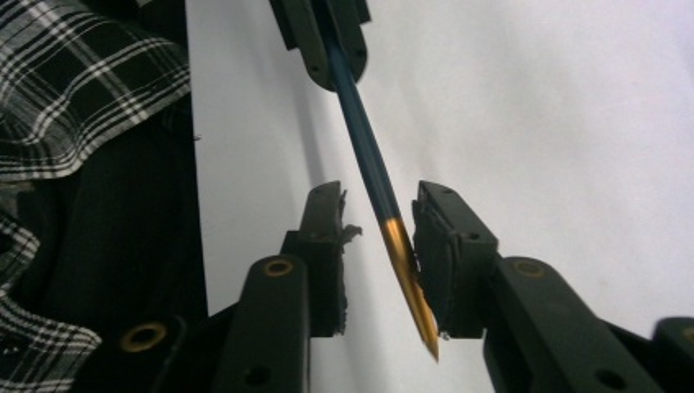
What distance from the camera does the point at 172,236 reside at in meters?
0.235

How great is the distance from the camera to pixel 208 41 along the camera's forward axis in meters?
0.206

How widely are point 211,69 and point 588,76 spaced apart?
8.22 inches

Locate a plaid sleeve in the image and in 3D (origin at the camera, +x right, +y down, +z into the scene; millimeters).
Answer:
(74, 90), at (-162, -63, 211)

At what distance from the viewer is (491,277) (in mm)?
73

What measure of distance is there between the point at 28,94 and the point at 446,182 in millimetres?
249

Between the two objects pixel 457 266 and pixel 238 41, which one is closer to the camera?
pixel 457 266

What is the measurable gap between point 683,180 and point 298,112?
0.660 ft

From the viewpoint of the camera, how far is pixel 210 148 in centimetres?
19.3

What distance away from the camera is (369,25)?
0.204 metres

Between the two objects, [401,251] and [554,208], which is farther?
[554,208]

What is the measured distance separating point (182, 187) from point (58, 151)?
0.072 metres

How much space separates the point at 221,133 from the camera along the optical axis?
19.4 centimetres

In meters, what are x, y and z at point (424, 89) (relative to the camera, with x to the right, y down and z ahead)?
(0.043, -0.059, 0.195)

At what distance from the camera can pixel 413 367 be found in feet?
0.549

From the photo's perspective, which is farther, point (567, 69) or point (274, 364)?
point (567, 69)

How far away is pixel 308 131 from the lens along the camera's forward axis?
0.193 meters

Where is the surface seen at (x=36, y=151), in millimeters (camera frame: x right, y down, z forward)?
(-187, -27, 213)
